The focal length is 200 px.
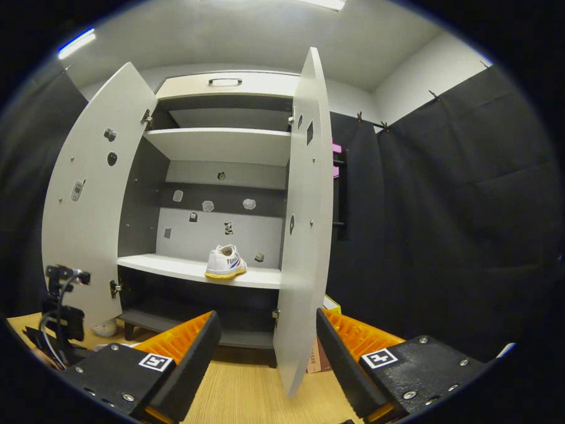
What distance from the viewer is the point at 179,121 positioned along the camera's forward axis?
0.667 metres

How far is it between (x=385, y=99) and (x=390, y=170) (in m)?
1.220

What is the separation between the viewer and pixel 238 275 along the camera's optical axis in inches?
19.94

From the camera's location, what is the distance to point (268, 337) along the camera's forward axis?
17.25 inches

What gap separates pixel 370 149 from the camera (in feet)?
3.398

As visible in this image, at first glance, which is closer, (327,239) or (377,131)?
(327,239)

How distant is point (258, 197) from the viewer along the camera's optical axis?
794 millimetres

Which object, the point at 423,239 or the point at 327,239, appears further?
the point at 423,239

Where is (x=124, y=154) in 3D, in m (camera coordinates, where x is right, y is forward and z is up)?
(-0.425, 0.397, 0.186)

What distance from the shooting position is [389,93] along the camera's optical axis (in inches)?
56.83

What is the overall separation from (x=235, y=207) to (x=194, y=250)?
0.253 m

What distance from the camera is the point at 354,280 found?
0.872m

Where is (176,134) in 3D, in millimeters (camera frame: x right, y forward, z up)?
(-320, 512, 275)

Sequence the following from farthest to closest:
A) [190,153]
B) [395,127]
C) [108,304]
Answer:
[395,127] → [190,153] → [108,304]

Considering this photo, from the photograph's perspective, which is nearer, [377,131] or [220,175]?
[220,175]

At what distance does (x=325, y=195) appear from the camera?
0.757 ft

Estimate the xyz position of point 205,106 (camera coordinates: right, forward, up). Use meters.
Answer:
(-0.262, 0.576, 0.428)

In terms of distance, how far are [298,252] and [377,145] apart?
1.063 meters

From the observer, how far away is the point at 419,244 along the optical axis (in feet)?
2.412

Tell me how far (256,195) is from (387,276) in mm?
767

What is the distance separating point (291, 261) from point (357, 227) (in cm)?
68.2

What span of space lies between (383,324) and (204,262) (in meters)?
0.900

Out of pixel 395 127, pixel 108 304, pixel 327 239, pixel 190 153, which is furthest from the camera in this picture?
pixel 395 127
